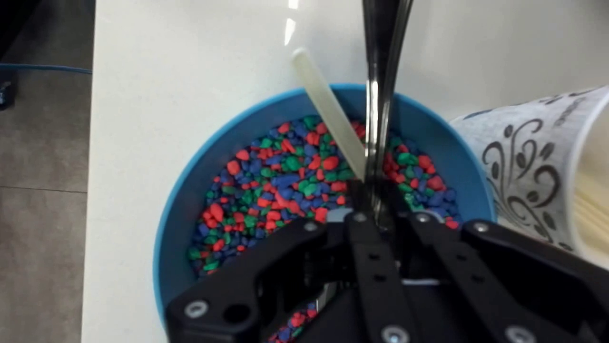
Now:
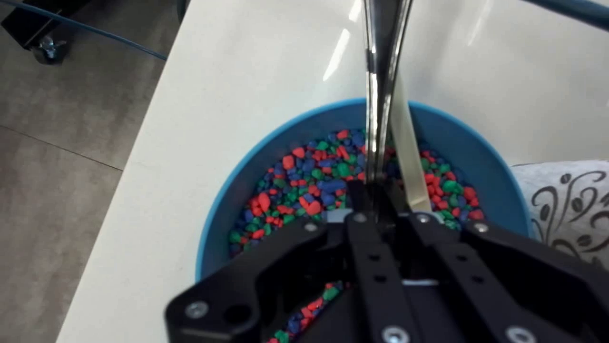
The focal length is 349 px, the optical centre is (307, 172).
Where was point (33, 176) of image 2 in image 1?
[27, 223]
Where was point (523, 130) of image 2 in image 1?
[469, 77]
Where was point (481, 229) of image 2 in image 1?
on the gripper
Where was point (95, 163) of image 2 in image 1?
[82, 195]
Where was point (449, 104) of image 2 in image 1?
hidden
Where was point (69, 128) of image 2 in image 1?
[45, 168]
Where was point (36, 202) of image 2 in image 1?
[39, 247]
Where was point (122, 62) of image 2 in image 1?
[74, 87]
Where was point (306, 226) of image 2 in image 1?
on the gripper
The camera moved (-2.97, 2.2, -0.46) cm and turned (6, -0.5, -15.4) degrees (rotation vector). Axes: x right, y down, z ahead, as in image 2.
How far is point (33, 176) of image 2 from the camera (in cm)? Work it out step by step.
Same point in image 1: (27, 223)
Lens distortion: small
Without the rotation = (27, 223) rotated by (-6, 0.5, 15.4) degrees = (21, 183)
Disparity in x = 21 − 33 = -12 px
Pixels from centre = 21 − 307 = -286 px
Depth = (focal length × move right − pixels from centre × move ahead) ÷ disparity = (349 × (-2.97) − (-286) × (-0.46)) ÷ (-12) = (-1036.53 − 131.56) ÷ (-12) = -1168.09 ÷ (-12) = 97.3 cm
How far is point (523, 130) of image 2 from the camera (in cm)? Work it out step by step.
Same point in image 1: (469, 77)
Lens distortion: small
Without the rotation = (469, 77) rotated by (-6, 0.5, 15.4) degrees = (484, 160)
Disparity in x = 484 − 523 = -39 px
Pixels from centre = 484 − 307 = 177 px
Depth = (focal length × move right − pixels from centre × move ahead) ÷ disparity = (349 × (-2.97) − 177 × (-0.46)) ÷ (-39) = (-1036.53 − (-81.42)) ÷ (-39) = -955.11 ÷ (-39) = 24.5 cm
